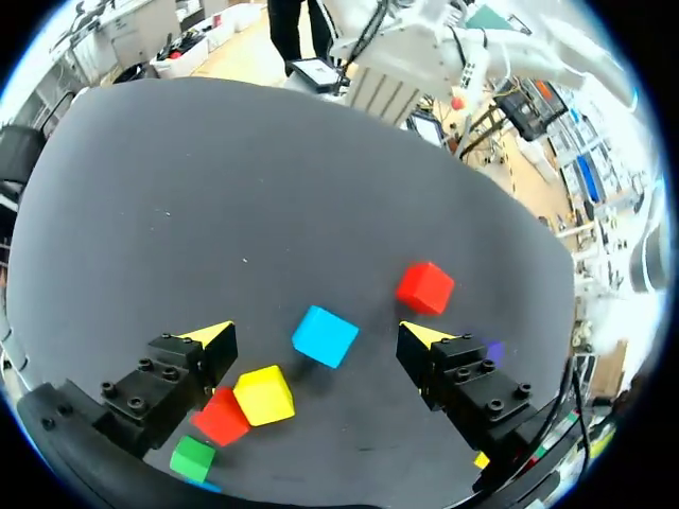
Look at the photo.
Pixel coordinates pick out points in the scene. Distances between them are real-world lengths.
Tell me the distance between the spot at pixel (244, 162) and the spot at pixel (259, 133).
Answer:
1.4 inches
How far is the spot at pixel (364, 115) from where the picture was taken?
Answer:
8.4 inches
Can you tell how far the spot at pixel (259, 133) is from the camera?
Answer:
7.2 inches
